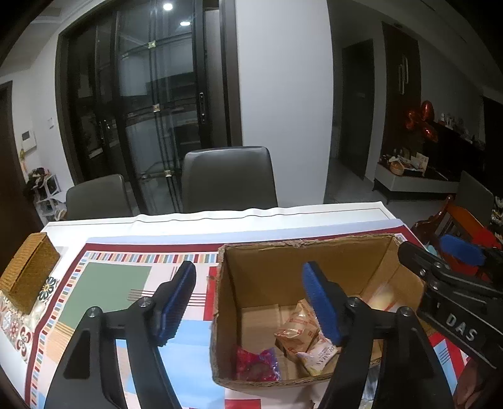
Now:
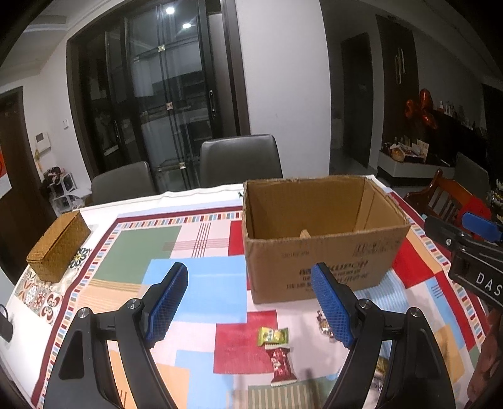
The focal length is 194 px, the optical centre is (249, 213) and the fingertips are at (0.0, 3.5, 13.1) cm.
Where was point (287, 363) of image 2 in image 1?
out of view
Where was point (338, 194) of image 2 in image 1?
[354, 256]
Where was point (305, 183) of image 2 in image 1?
[311, 248]
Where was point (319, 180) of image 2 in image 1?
[331, 242]
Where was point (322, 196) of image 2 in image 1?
[332, 259]
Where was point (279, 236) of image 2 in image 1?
[270, 303]
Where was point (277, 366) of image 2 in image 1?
out of view
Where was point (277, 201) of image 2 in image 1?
[268, 267]
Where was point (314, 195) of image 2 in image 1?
[321, 259]
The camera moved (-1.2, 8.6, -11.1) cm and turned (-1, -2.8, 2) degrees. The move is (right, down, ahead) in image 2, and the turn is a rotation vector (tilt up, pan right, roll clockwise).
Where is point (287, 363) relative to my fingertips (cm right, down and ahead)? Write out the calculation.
Match in image 1: out of view, so can't triangulate
Estimated depth ≈ 19.6 cm
Right of the camera ≈ 5.0 cm
Down from the camera ≈ 19.7 cm
Offset = (right, down, depth) - fingertips = (5.0, 19.7, 19.6) - (0.0, 3.5, 13.1) = (5.0, 16.2, 6.5) cm
Between the fingers? no
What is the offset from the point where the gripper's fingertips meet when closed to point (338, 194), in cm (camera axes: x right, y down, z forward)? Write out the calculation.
Match in image 1: (354, 256)
Lens distortion: too large to triangulate
Estimated depth ≈ 33.2 cm
Right of the camera ≈ 16.6 cm
Down from the camera ≈ -3.5 cm
Offset = (right, down, depth) - fingertips = (16.6, -3.5, 33.2) - (0.0, 3.5, 13.1) = (16.6, -7.0, 20.1) cm
Between the fingers? no
